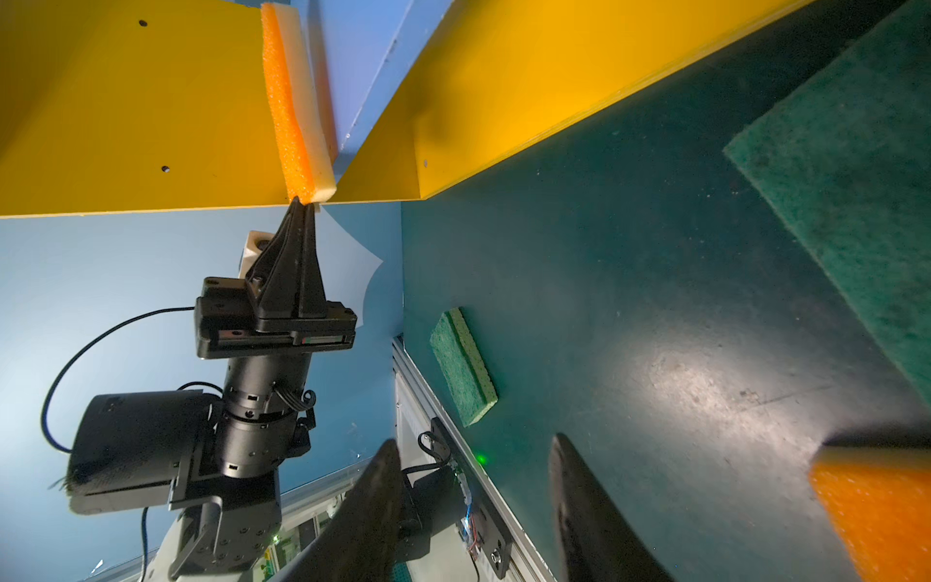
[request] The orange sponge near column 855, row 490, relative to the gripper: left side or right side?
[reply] Right.
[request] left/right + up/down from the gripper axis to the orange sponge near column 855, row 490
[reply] Right by 5.5 in; down by 1.3 in.
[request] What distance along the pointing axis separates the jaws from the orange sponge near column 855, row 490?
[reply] About 0.3 in.
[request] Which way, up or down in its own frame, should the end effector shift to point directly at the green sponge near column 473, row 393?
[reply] Down.
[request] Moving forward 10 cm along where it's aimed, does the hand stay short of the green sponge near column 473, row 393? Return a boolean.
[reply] True
